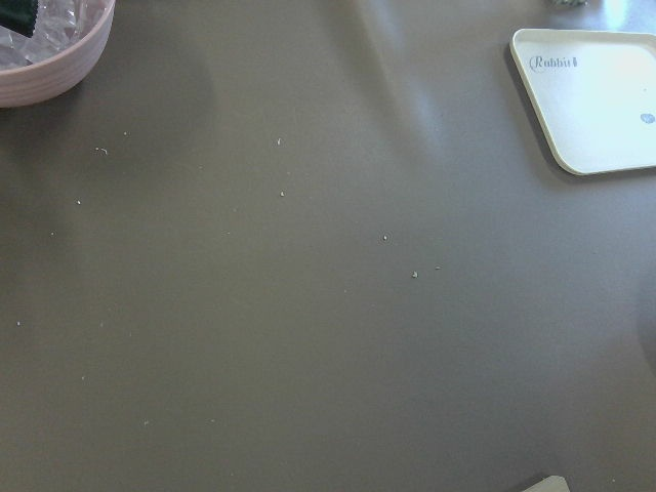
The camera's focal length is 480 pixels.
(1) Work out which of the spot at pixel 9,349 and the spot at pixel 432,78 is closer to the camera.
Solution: the spot at pixel 9,349
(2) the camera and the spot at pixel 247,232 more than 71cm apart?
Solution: no
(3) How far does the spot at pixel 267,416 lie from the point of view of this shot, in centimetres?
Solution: around 39.9cm
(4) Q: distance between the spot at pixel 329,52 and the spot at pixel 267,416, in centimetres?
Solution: around 40.0cm
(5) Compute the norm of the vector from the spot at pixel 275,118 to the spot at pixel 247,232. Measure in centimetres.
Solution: around 13.3cm
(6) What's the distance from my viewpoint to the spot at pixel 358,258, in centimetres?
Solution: around 47.3cm
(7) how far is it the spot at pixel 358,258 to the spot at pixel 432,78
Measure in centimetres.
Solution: around 26.3cm
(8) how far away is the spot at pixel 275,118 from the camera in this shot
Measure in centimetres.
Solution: around 50.0cm
